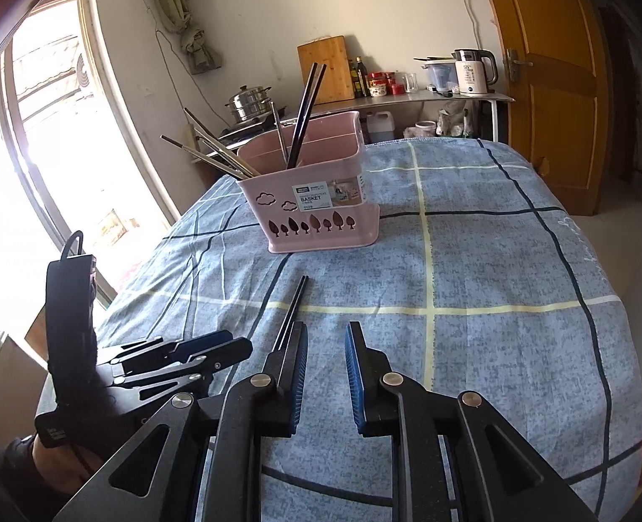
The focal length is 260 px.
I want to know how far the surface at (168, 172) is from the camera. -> 1.30 m
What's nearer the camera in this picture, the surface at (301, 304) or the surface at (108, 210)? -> the surface at (301, 304)
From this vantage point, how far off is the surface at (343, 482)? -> 0.12 m
